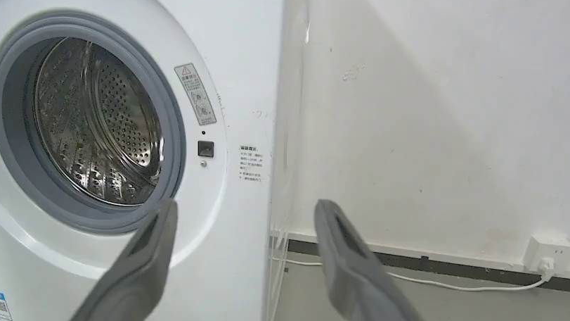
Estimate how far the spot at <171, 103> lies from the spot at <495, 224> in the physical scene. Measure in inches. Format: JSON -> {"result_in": 36.1}
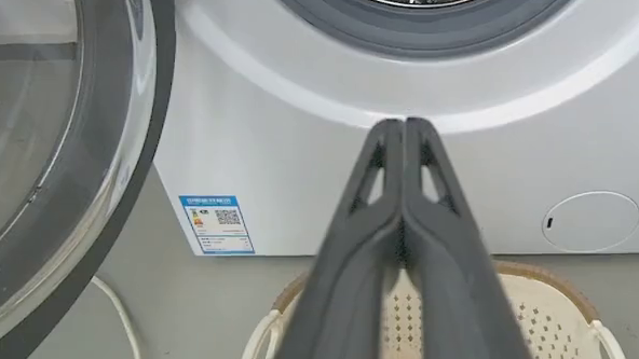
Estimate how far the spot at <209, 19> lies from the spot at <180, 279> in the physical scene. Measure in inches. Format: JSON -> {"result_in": 15.0}
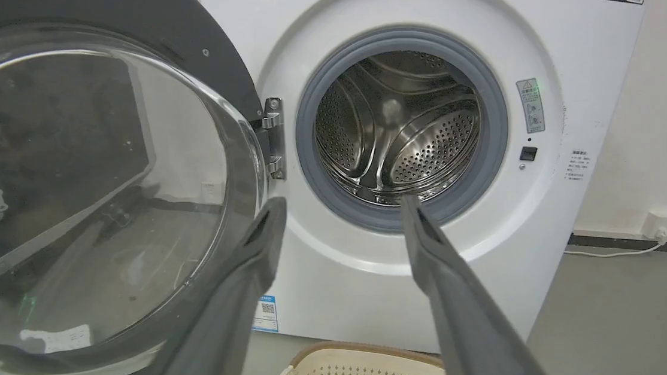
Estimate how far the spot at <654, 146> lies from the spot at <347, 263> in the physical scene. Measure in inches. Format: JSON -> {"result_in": 42.2}
